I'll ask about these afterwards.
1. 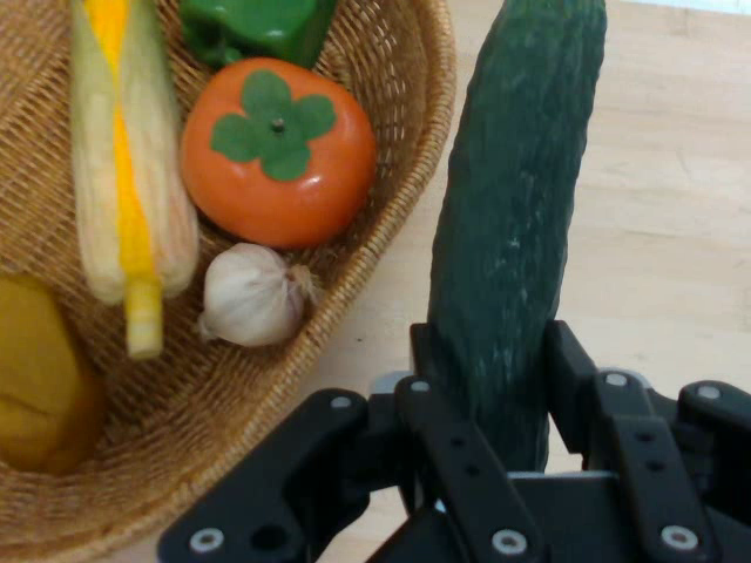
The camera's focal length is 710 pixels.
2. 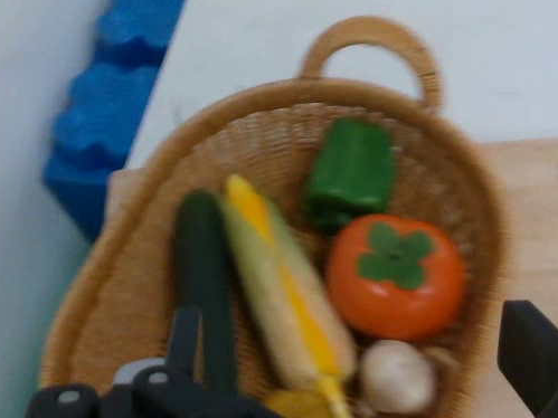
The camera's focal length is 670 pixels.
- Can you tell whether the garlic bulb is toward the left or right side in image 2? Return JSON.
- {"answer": "right"}
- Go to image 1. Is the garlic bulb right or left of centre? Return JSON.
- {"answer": "left"}
